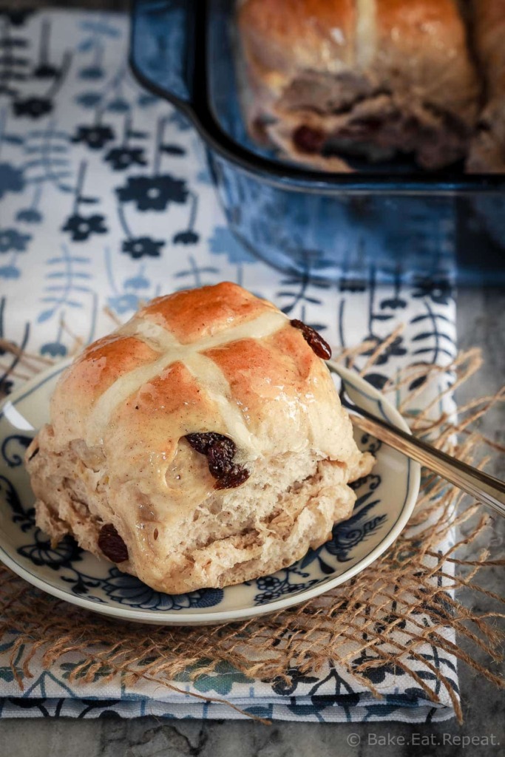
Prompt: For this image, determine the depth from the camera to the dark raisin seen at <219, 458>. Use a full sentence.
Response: From the viewpoint of this photo, the dark raisin seen at <219, 458> is 35.2 cm away.

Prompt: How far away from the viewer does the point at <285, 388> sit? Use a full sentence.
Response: The point at <285, 388> appears at a camera distance of 36.1 cm.

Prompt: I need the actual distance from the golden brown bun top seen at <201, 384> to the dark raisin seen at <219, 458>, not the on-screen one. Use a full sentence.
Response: distance from the golden brown bun top seen at <201, 384> to the dark raisin seen at <219, 458> is roughly 2.1 cm

